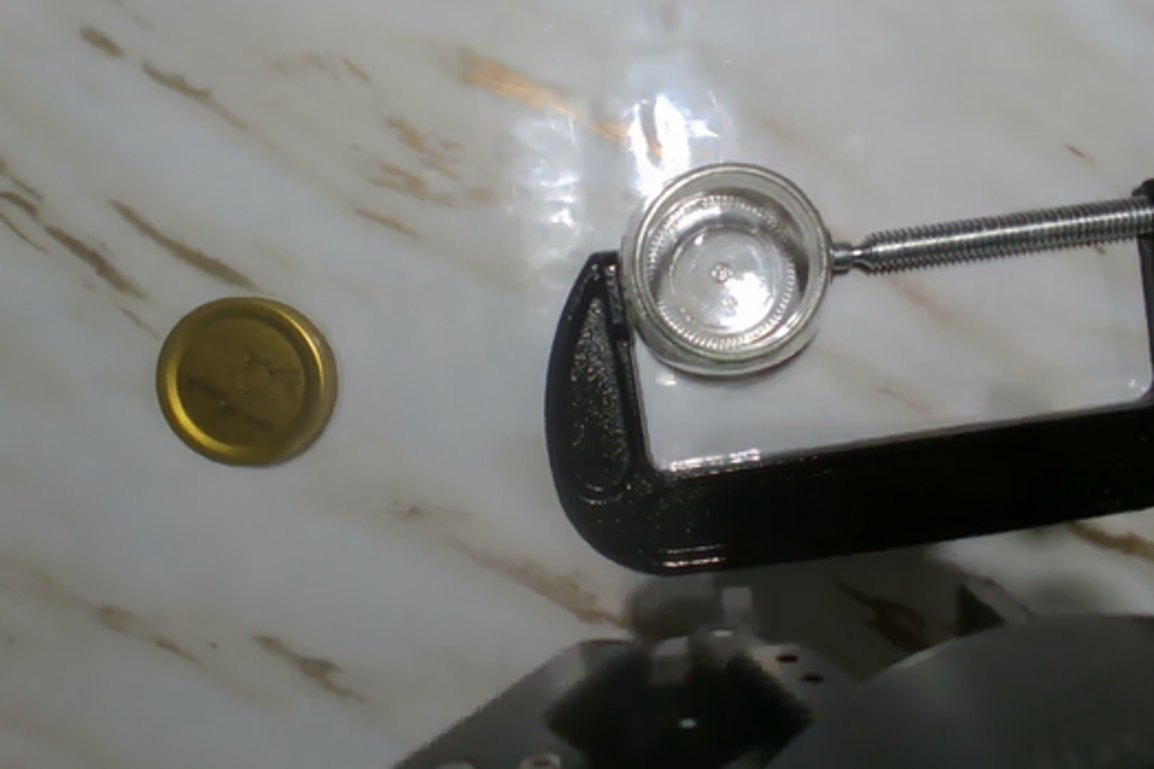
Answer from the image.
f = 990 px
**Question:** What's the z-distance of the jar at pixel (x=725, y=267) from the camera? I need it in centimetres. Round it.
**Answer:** 43

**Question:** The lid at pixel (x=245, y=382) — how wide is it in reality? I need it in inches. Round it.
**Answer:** 3

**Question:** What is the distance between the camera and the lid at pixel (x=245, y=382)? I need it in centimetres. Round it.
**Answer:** 42

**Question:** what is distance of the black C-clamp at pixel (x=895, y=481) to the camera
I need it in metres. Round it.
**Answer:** 0.42

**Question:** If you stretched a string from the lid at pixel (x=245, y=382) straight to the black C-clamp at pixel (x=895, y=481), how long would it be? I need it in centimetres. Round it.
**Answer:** 28

